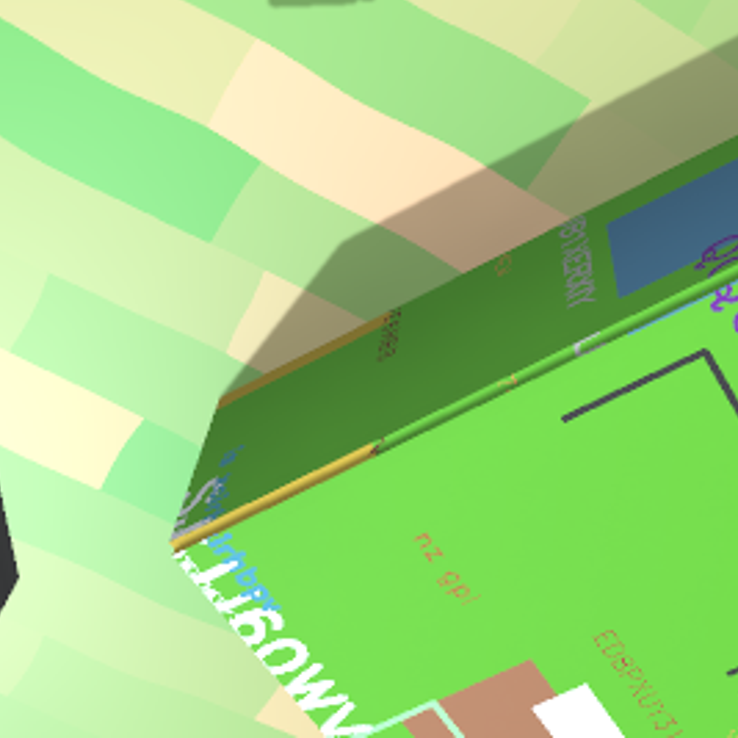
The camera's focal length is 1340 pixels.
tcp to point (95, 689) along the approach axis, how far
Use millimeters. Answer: About 46 millimeters, forward only.
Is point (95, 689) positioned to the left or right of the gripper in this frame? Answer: For point (95, 689), it's left.
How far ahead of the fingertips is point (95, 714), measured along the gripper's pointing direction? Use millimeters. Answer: 46 millimeters along the approach axis.
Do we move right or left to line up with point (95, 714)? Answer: Left, as far as I can tell.
